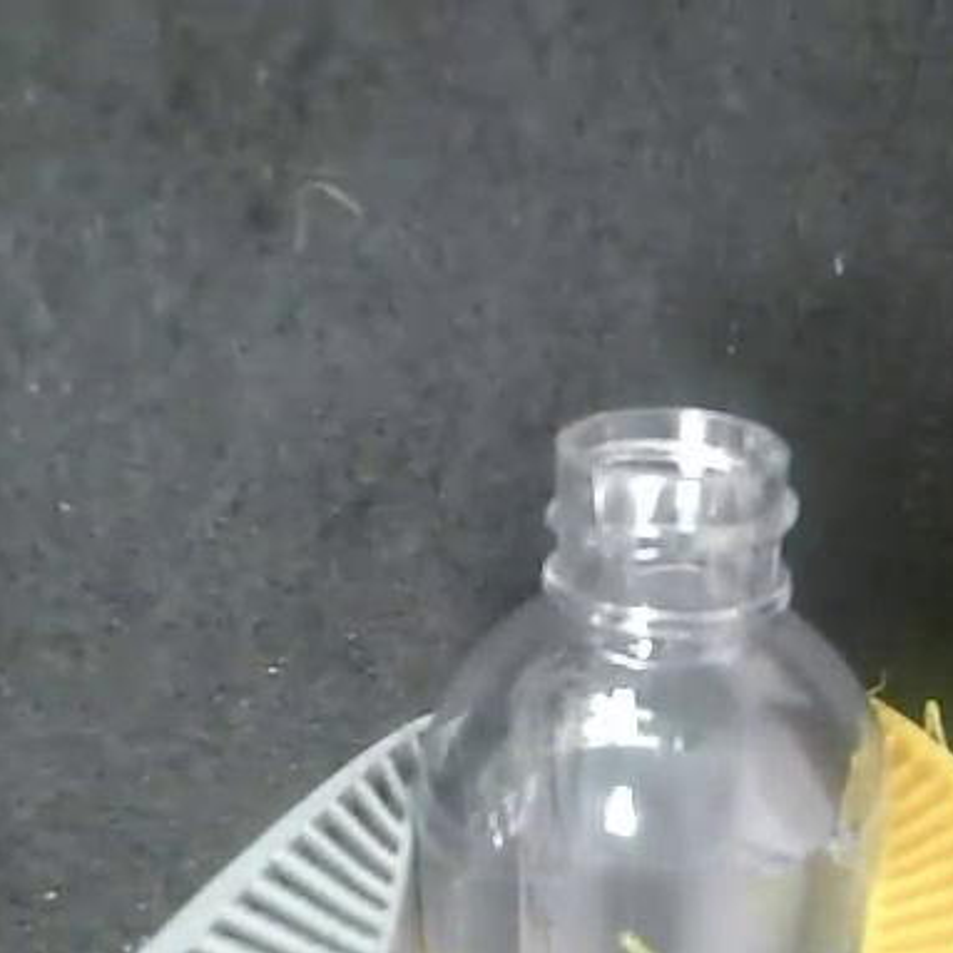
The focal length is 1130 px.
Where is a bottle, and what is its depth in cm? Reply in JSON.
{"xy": [653, 757], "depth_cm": 9.8}
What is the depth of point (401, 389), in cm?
11.3
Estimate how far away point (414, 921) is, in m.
0.102
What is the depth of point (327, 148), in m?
0.104
